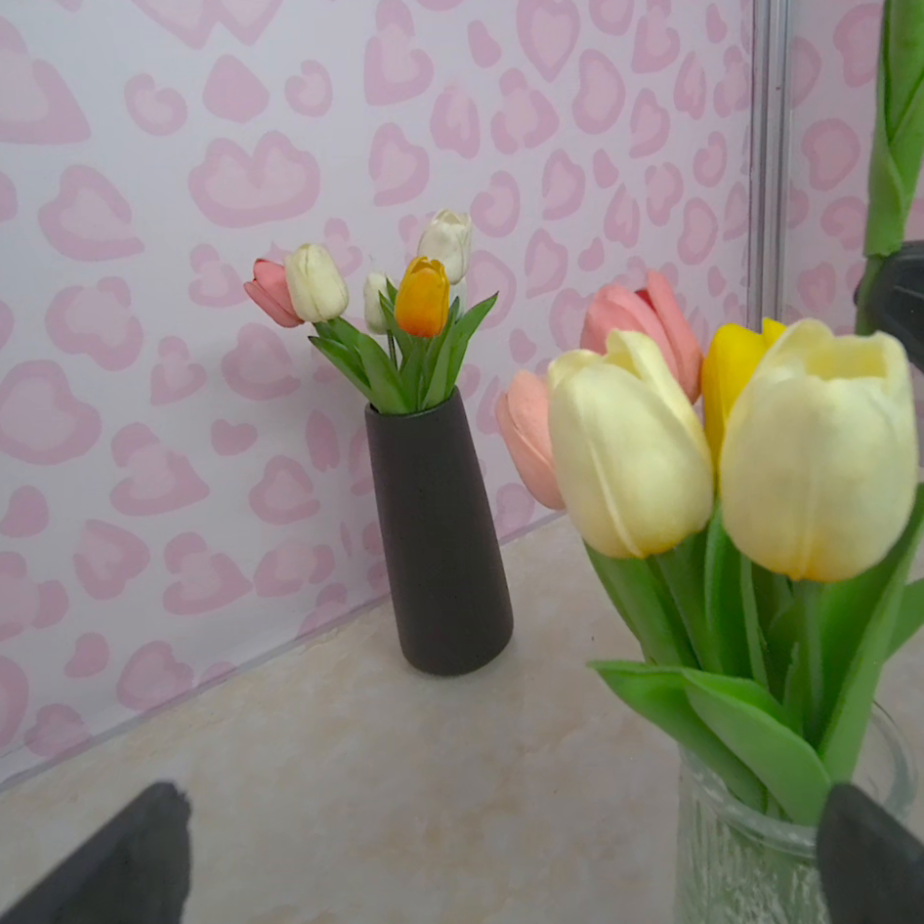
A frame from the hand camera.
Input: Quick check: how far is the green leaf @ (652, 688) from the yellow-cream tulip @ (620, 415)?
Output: As the crow flies, the green leaf @ (652, 688) to the yellow-cream tulip @ (620, 415) is 62 mm.
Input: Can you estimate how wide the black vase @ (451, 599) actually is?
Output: The breadth of the black vase @ (451, 599) is about 85 mm.
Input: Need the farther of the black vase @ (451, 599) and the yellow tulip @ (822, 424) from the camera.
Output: Given the black vase @ (451, 599) and the yellow tulip @ (822, 424), the farther one from the lens is the black vase.
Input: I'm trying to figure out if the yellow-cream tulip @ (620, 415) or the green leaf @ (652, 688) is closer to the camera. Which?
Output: In the depth comparison of the yellow-cream tulip @ (620, 415) and the green leaf @ (652, 688), the closer one is the yellow-cream tulip.
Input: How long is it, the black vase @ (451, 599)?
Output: Along its longest axis, the black vase @ (451, 599) measures 203 mm.
